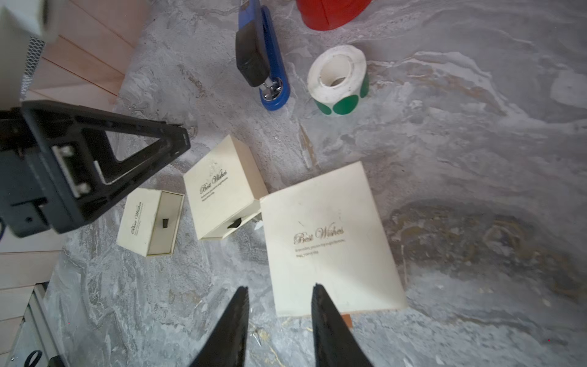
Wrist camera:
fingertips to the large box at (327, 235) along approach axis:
0.060 m
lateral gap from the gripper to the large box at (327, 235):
0.034 m to the right
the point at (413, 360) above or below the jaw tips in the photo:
below
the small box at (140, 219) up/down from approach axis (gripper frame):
0.078 m down
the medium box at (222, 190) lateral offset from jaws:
0.064 m to the left
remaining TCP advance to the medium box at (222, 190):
0.126 m
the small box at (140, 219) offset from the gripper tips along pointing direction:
0.162 m
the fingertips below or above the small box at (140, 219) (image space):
below
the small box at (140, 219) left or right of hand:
left
